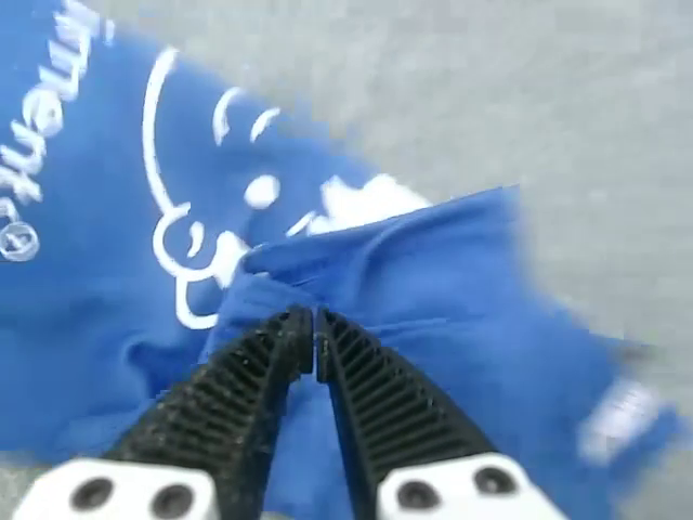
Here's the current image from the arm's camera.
The picture puts point (408, 320) at a depth of seventeen centimetres.
From the lens, point (104, 152) is about eighteen centimetres away.
Between point (650, 234) and point (172, 473), the more distant from the lens is point (650, 234).
Seen from the camera, point (263, 80) lies at a depth of nineteen centimetres.
